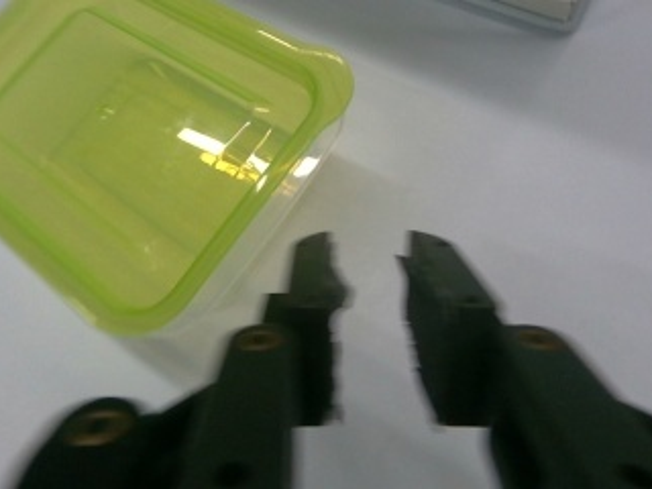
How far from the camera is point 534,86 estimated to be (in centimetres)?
18.2

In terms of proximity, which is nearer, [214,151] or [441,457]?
[441,457]

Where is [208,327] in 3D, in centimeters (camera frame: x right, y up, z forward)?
(-4.7, -3.3, 17.7)

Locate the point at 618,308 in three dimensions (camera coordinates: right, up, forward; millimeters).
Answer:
(102, -22, 152)

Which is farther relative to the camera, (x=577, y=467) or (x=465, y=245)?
(x=465, y=245)

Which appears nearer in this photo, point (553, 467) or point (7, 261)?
point (553, 467)

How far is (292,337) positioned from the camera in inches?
2.88

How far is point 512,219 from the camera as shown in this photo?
6.61 inches

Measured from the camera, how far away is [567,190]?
0.549 feet

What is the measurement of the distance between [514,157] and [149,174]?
0.16 metres

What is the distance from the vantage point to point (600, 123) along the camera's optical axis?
0.566 ft

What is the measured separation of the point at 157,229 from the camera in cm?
19.3

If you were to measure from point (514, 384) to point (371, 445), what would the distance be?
10.3 cm

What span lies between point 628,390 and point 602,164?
0.08m

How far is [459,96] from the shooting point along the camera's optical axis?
18.7 cm

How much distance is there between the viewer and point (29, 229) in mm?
148

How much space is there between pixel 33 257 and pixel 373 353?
119mm
